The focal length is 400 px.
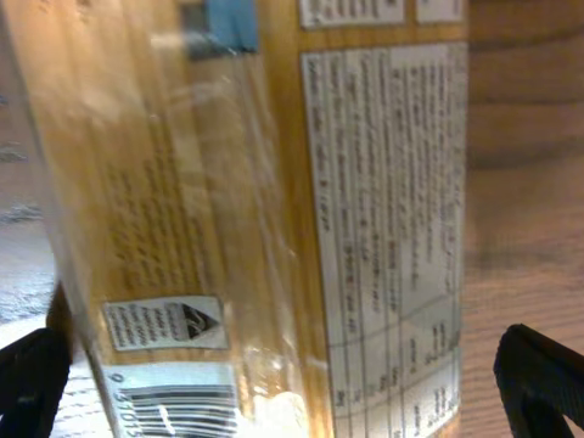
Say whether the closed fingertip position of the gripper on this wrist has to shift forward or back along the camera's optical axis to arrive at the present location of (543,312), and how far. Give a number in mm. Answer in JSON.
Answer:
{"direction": "forward", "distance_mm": 32}

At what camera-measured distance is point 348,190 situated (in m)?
0.06

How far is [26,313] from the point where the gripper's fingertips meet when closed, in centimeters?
6.4

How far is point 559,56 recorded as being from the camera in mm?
103

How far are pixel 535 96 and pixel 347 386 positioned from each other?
89mm

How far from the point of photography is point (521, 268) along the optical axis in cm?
12.0

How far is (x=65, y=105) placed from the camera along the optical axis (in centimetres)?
6.0

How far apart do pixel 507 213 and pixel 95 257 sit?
0.350 ft

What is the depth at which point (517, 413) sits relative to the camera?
0.08 m

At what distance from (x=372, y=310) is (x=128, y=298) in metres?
0.04

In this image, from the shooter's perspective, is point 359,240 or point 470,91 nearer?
point 359,240

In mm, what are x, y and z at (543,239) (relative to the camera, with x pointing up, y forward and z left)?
(-6, 119, -75)

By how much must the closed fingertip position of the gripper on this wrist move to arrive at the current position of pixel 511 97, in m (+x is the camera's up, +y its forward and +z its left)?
(0.066, 0.009, -0.060)

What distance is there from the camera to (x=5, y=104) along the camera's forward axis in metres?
0.08

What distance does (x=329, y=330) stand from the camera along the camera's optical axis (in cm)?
7.1

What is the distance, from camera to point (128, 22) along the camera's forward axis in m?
0.05

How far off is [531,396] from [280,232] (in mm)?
52

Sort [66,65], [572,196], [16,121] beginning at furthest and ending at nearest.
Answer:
1. [572,196]
2. [16,121]
3. [66,65]

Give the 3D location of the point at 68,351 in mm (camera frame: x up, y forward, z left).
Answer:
(-26, 75, 43)

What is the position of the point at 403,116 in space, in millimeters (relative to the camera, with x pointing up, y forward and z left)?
(17, 65, -18)

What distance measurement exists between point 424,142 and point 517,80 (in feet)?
0.18

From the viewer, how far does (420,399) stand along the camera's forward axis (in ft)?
0.27

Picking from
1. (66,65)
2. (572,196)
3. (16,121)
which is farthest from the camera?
(572,196)

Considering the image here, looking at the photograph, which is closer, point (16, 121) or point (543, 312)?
point (16, 121)

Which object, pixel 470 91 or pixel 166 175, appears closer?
pixel 166 175

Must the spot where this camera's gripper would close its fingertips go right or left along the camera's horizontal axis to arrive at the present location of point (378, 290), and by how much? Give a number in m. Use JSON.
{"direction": "right", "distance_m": 0.018}
